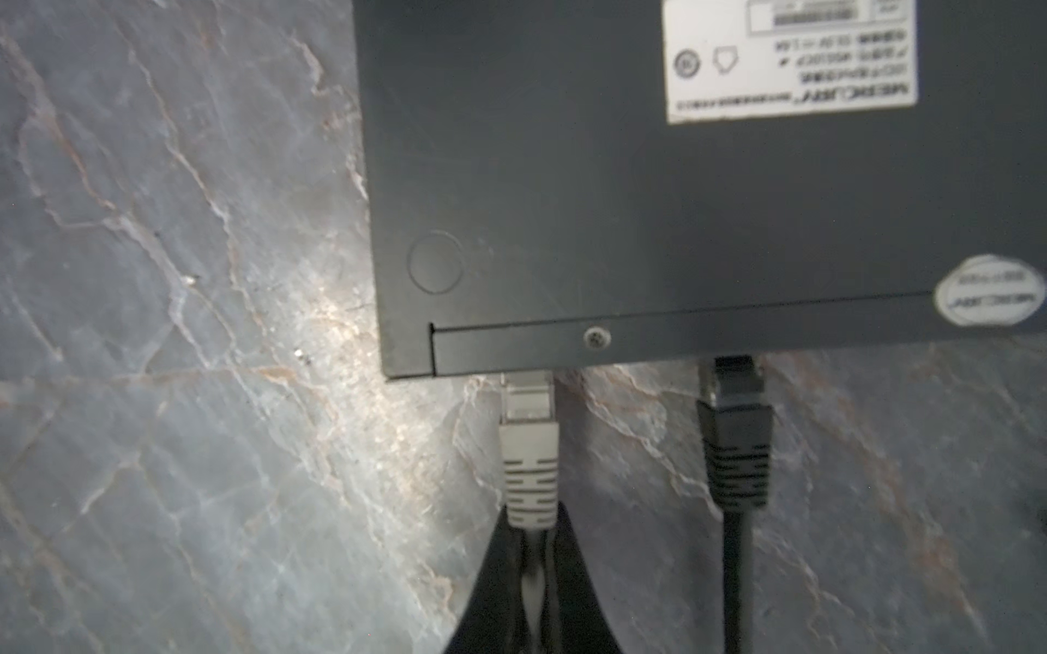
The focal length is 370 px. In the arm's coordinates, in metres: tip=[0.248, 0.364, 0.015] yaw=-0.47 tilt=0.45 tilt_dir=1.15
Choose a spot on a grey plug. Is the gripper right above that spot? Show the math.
Grey plug: pixel (528, 431)
Spot straight below the gripper: (525, 516)
Error right in the picture ≈ 0.002 m
Error up in the picture ≈ 0.028 m
Picture right, in the arm's axes = (cos(yaw), sin(yaw)) = (cos(-0.47), sin(-0.47)) = (0.892, -0.453)
Picture up, in the arm's axes = (-sin(yaw), cos(yaw)) = (0.453, 0.892)
Move = error right × picture right + error up × picture up = 0.002 × (0.892, -0.453) + 0.028 × (0.453, 0.892) = (0.014, 0.024) m
Goal = tip + move = (0.248, 0.364) + (0.014, 0.024) = (0.262, 0.388) m
Distance to move = √(0.014² + 0.024²) = 0.028 m
Lined up (within 0.02 m)? 0.028 ≥ 0.02, so no
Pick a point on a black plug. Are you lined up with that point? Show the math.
Black plug: pixel (735, 407)
Spot straight below the gripper: (525, 516)
Error right in the picture ≈ 0.047 m
Error up in the picture ≈ 0.032 m
Picture right, in the arm's axes = (cos(yaw), sin(yaw)) = (cos(-0.47), sin(-0.47)) = (0.892, -0.453)
Picture up, in the arm's axes = (-sin(yaw), cos(yaw)) = (0.453, 0.892)
Move = error right × picture right + error up × picture up = 0.047 × (0.892, -0.453) + 0.032 × (0.453, 0.892) = (0.056, 0.007) m
Goal = tip + move = (0.248, 0.364) + (0.056, 0.007) = (0.304, 0.371) m
Distance to move = √(0.056² + 0.007²) = 0.056 m
Lined up (within 0.02 m)? 0.056 ≥ 0.02, so no
